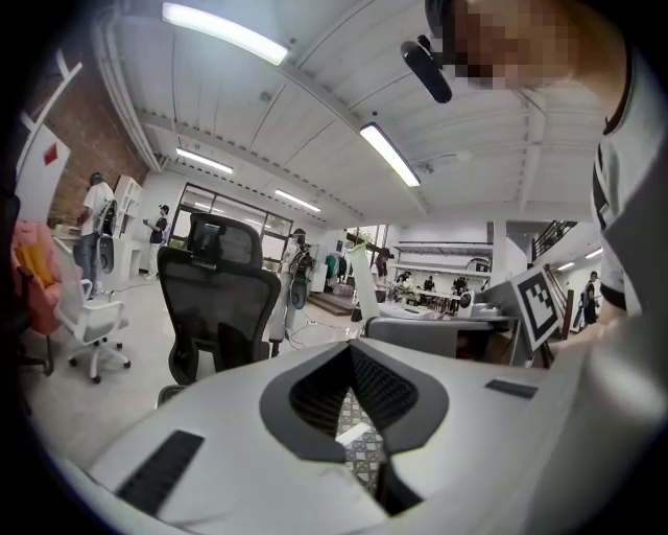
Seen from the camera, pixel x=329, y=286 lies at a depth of 17.7 ft.
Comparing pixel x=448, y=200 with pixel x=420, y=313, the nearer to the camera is pixel x=420, y=313.
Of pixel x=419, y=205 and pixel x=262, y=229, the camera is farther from pixel x=262, y=229.
